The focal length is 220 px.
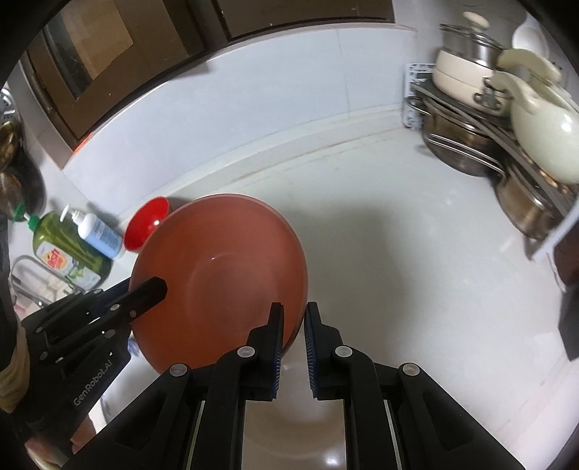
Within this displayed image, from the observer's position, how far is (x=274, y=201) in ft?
1.202

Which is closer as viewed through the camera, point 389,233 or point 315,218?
point 389,233

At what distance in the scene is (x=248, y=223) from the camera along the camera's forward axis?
0.156m

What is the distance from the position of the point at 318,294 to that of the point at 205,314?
5.88 inches

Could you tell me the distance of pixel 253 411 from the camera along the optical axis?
210 millimetres

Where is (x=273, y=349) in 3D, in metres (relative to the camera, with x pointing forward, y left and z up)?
(0.080, 0.007, -0.039)

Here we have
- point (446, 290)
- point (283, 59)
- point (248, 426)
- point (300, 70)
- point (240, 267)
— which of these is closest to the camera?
point (240, 267)

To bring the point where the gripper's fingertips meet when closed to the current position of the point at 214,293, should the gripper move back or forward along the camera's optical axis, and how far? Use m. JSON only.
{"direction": "forward", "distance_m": 0.037}

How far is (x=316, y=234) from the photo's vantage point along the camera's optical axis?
0.315 metres

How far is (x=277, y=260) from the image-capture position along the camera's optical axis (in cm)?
15.4

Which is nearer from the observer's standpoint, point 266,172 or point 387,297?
point 387,297

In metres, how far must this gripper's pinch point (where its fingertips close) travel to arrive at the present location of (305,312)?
0.022

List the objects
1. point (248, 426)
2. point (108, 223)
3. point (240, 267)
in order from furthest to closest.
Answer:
point (108, 223)
point (248, 426)
point (240, 267)

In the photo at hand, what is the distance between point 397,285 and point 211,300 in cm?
21.2

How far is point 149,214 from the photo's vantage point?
0.373m

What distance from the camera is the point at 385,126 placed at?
40.0 cm

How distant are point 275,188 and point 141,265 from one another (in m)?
0.285

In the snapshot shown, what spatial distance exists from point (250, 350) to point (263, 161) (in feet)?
1.277

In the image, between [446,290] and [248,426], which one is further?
[446,290]

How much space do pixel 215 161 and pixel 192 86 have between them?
0.516 feet

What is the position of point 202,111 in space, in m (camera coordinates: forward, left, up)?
(0.298, 0.150, 0.227)

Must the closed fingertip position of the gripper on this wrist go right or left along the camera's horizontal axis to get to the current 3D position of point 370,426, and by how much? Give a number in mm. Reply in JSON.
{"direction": "right", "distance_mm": 19}

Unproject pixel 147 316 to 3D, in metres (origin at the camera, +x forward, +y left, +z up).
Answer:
(0.130, 0.103, -0.048)

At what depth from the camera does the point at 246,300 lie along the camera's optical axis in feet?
0.527

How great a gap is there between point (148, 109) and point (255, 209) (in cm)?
31.0

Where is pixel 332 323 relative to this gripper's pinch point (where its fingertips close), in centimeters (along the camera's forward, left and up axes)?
(11.9, -4.5, -5.2)

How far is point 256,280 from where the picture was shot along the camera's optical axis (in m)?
0.162
